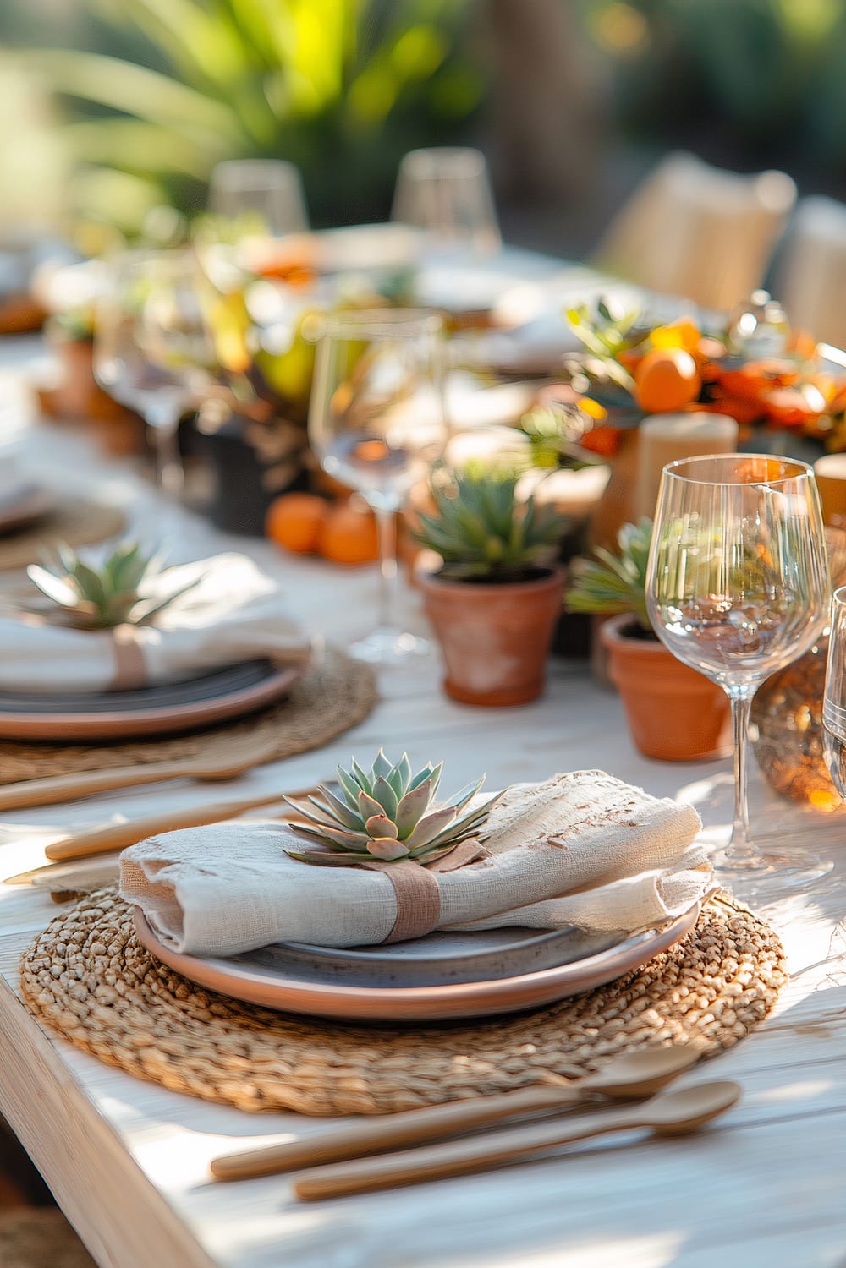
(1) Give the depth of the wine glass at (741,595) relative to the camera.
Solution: 1.227 m
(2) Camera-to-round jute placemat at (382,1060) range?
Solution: 1.094 m
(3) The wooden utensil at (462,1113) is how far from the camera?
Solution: 1.040 m
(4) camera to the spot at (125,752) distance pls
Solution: 1.532 m
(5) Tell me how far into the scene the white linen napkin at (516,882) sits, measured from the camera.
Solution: 1.162 m
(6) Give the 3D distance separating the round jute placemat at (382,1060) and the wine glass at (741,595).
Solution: 0.313 m
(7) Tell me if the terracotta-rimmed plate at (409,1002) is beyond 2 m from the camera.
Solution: no
